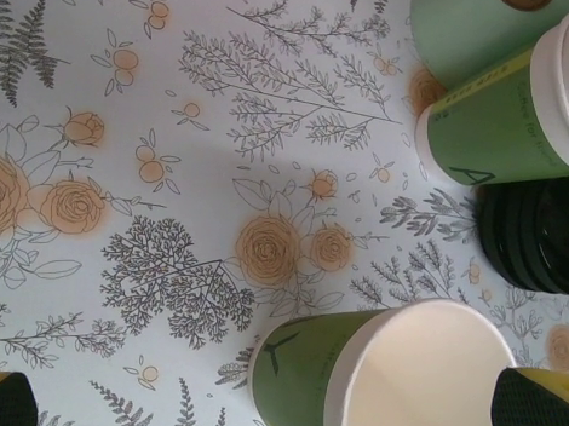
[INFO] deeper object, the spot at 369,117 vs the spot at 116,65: spot at 369,117
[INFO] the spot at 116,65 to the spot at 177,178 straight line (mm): 67
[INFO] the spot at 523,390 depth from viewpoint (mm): 87
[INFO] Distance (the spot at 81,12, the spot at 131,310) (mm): 155
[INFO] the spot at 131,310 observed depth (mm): 229
